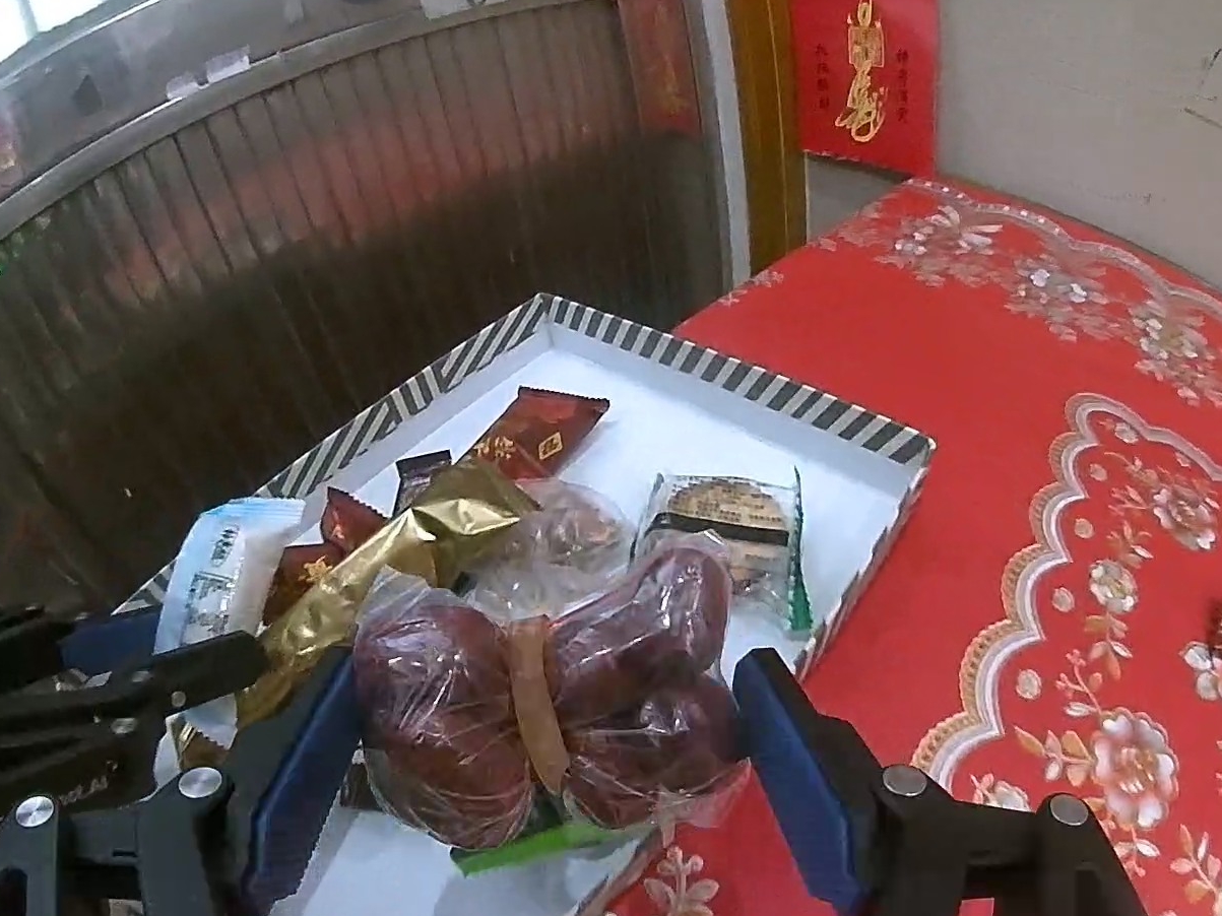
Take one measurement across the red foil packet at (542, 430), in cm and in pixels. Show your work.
True size ≈ 3.6 cm
Endpoints: (510, 404), (571, 454)
Apparent size = √((571 − 510)² + (454 − 404)²) = 79 px
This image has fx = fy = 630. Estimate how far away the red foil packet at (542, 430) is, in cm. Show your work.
Distance = focal length × true size / apparent size = 630 × 3.6 / 79 = 28.7 cm
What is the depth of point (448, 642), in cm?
9.9
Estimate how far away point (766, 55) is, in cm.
52.4
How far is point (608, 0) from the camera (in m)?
0.433
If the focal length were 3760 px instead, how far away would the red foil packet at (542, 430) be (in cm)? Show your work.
Distance = focal length × true size / apparent size = 3760 × 3.6 / 79 = 171.3 cm
